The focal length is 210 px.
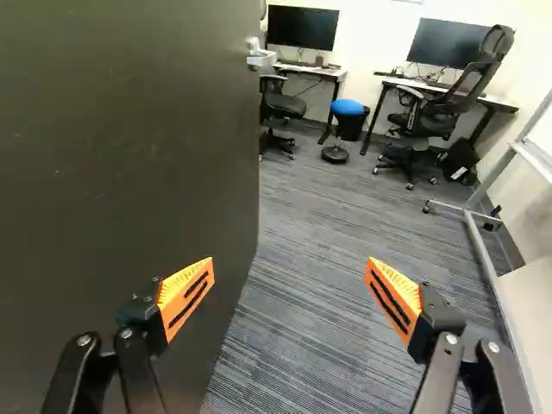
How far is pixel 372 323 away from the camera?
3.412 ft

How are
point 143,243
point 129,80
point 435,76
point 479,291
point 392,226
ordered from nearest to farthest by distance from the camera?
1. point 129,80
2. point 143,243
3. point 479,291
4. point 392,226
5. point 435,76

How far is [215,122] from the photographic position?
0.460 metres

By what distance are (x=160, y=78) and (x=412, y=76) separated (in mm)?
2997

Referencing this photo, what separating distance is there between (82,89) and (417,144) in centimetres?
239.7

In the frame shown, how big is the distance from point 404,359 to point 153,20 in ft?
4.411

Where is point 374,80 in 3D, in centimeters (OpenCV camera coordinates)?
(112.3, -166.7, 251.2)

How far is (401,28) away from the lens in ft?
7.048

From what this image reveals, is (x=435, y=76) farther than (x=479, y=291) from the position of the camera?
Yes

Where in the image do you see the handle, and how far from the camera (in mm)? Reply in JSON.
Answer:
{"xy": [260, 55], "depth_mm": 582}

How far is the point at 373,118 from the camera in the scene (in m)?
2.583

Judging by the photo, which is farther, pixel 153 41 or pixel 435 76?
pixel 435 76

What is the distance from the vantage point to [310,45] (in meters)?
2.371

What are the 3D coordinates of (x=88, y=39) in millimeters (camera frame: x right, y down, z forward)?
(-183, -166, 184)

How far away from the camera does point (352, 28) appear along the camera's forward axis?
2.304m

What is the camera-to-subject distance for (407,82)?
2117 millimetres

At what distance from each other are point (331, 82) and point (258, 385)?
10.410 feet

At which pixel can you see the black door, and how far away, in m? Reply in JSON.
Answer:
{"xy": [128, 189], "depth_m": 0.267}

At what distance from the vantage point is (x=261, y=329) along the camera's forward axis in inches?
38.60
